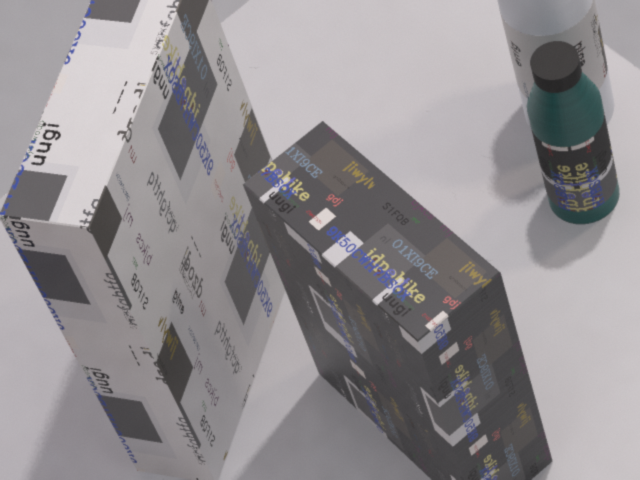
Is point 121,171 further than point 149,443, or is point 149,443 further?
point 149,443

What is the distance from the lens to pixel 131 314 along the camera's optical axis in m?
1.43

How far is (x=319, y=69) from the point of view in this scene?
1761 millimetres

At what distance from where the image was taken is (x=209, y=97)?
149.7 centimetres

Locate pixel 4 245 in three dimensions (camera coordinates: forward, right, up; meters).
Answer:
(1.732, -0.215, -0.004)

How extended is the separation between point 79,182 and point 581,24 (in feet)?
1.24

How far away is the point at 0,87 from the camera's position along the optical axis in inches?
117.87

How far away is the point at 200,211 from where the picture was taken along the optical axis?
1506mm

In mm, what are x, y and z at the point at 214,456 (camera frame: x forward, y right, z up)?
(1578, -65, -134)

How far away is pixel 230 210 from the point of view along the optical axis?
155.1 cm

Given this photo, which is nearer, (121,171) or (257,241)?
(121,171)

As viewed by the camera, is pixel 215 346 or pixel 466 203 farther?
pixel 466 203

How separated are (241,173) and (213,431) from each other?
0.526 feet

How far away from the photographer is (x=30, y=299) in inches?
66.97

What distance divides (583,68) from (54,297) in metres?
0.39

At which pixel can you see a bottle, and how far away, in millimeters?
[571,136], 1565 millimeters

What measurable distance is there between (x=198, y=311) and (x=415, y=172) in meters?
0.23

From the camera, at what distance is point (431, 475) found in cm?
154.9
